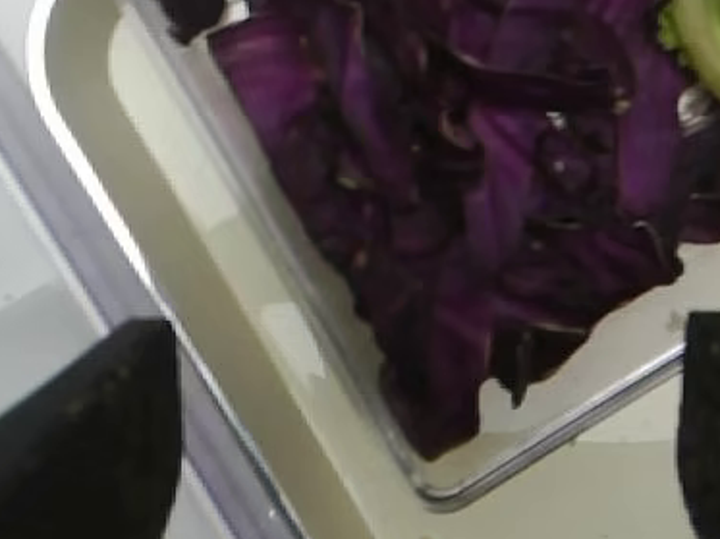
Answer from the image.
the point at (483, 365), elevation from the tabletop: 2.8cm
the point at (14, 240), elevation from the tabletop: 0.0cm
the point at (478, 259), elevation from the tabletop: 2.2cm
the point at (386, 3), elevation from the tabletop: 2.7cm
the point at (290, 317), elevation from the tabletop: 0.0cm
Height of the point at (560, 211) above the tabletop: 1.9cm
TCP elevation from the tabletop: 11.3cm
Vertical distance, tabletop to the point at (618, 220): 1.5cm
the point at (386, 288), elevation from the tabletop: 1.7cm
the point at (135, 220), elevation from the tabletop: 1.9cm
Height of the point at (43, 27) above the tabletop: 2.6cm
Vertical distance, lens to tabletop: 23.3cm
